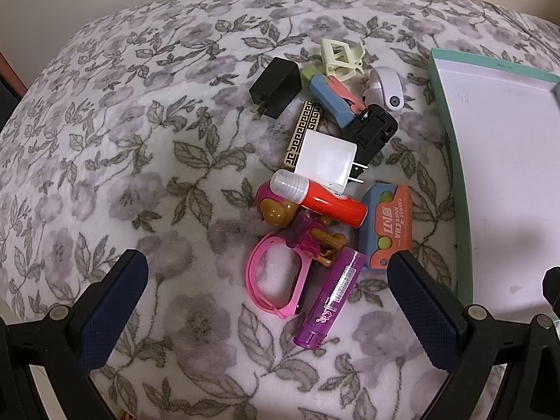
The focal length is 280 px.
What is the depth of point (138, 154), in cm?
30.5
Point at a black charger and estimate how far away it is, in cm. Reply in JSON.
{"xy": [274, 87], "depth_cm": 26.5}
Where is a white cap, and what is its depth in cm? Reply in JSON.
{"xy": [290, 186], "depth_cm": 19.2}
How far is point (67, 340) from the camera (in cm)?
5.2
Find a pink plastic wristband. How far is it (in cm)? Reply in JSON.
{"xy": [267, 278], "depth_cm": 21.1}
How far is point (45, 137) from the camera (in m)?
0.382
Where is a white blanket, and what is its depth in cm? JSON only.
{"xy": [119, 149], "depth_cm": 31.7}
